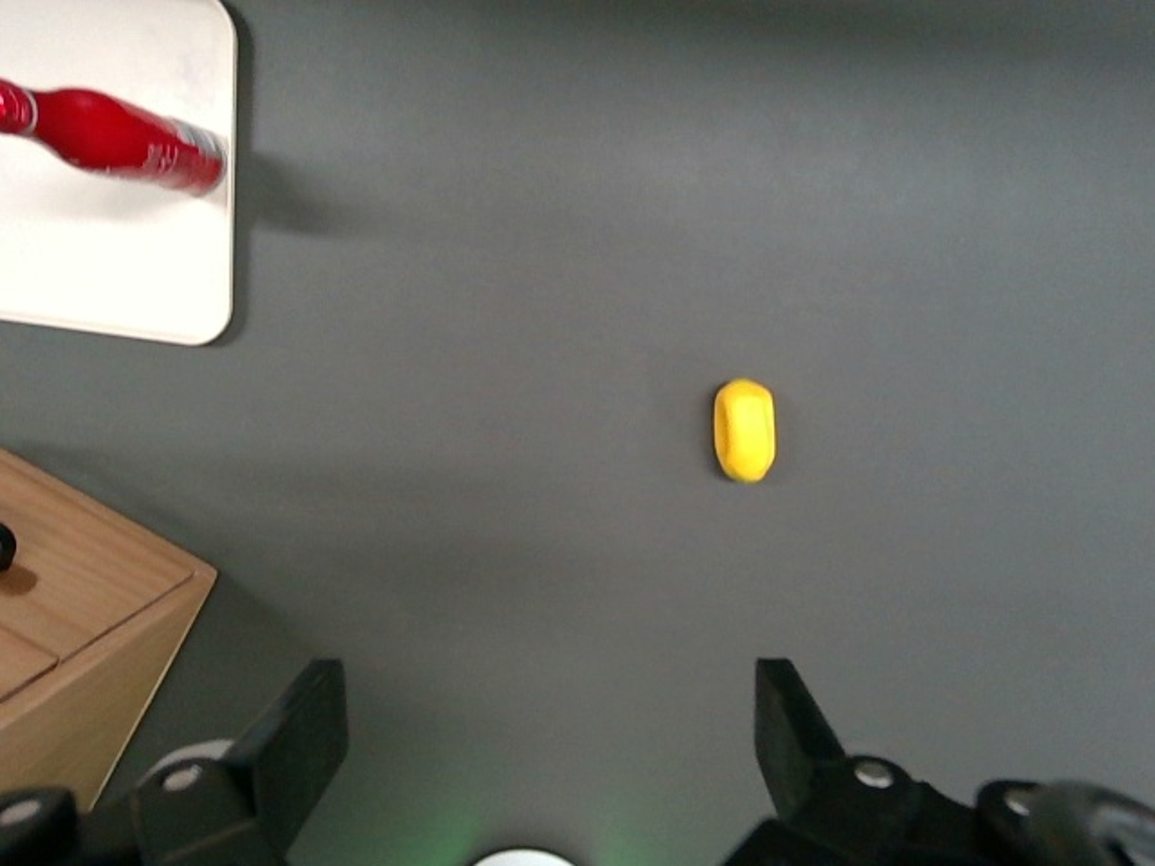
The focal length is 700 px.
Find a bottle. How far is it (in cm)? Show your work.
Position in the image: (105, 136)
Opposite edges: (97, 171), (120, 101)
Apparent size = sqrt((120 - 97)**2 + (171 - 101)**2) = 74 px
Physical size ~ 4.7 cm
Depth = focal length * physical size / apparent size = 700 * 4.7 / 74 = 44.5 cm
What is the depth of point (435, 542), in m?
0.61
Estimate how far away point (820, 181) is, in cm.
53.5
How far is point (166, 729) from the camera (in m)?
0.66
